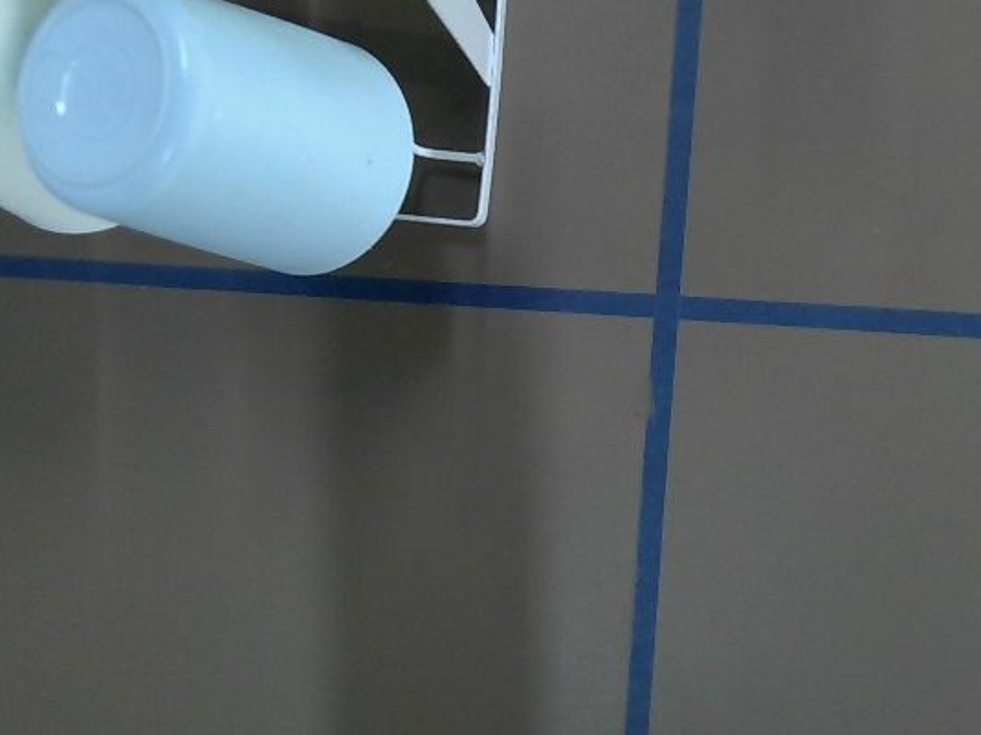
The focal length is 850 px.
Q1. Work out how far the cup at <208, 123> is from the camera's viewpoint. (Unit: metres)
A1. around 0.192 metres

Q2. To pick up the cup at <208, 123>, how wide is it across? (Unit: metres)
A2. around 0.062 metres

